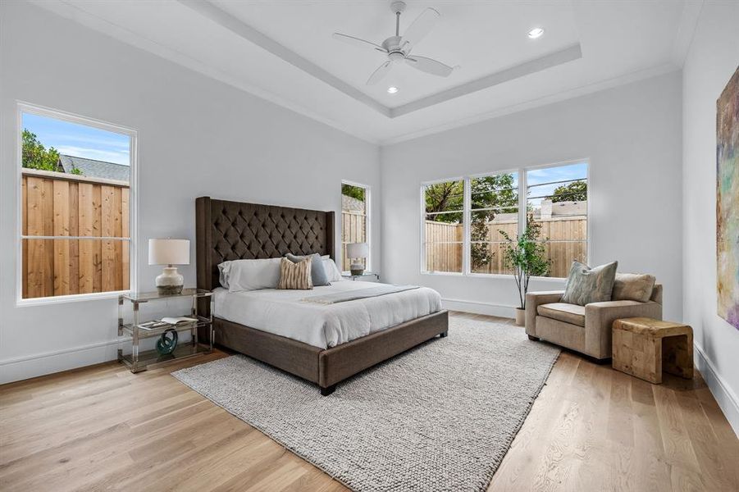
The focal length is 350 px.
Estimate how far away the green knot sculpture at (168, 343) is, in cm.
340.0
